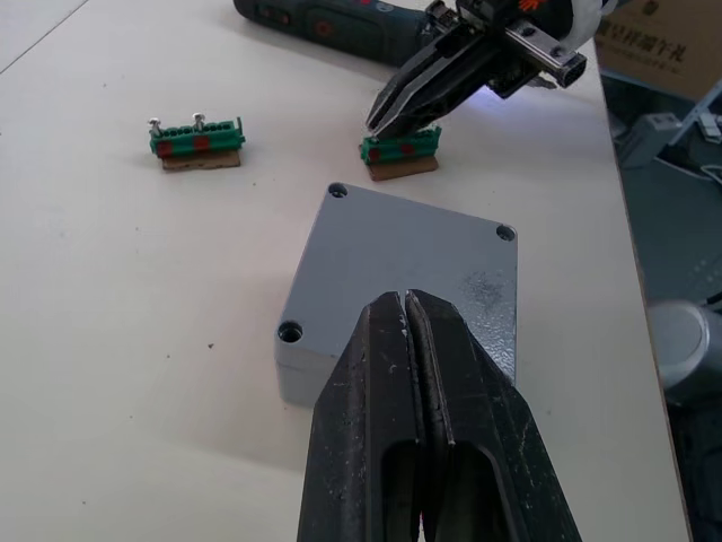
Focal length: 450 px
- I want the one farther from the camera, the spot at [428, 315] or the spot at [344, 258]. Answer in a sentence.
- I think the spot at [344, 258].
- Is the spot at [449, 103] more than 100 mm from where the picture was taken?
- yes
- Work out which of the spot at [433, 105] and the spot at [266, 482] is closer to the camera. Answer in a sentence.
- The spot at [266, 482] is closer.
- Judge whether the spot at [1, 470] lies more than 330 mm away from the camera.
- no
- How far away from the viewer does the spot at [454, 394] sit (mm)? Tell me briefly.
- Somewhere near 62 mm.
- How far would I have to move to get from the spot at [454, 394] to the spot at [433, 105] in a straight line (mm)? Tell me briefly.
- Roughly 198 mm in a straight line.
